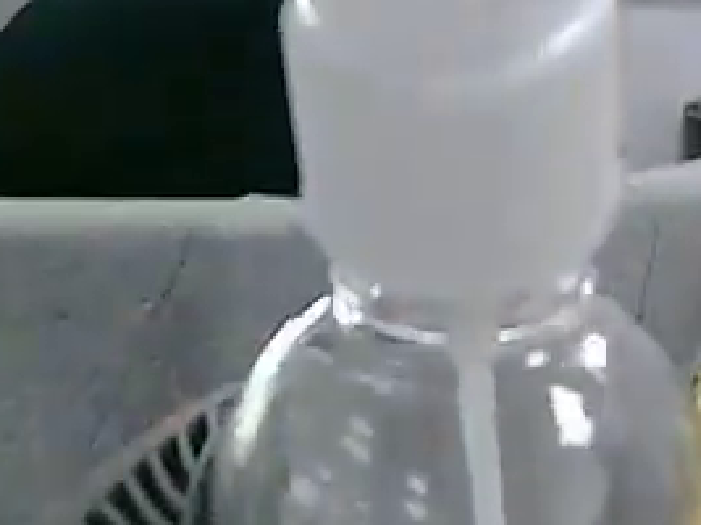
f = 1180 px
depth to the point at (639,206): 54cm
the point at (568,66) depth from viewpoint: 8cm
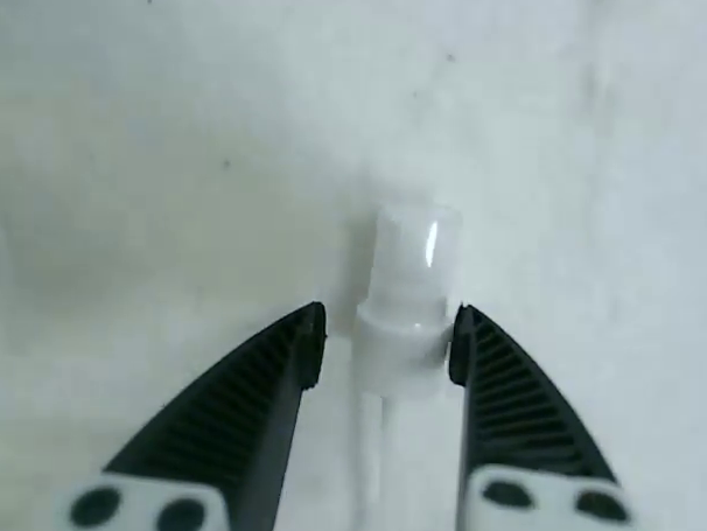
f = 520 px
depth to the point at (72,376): 15cm
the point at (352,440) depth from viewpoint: 16cm
